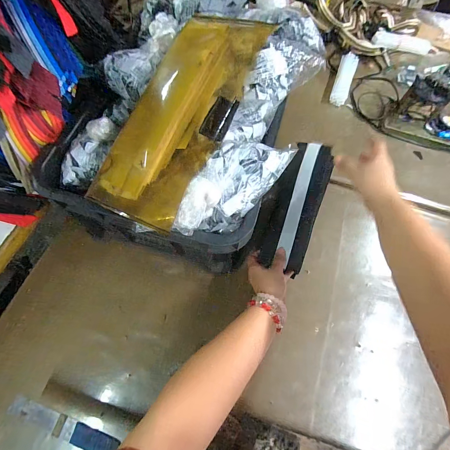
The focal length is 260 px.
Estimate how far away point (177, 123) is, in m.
0.359
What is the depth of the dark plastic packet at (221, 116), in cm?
36.0
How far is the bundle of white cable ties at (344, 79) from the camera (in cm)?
75.3
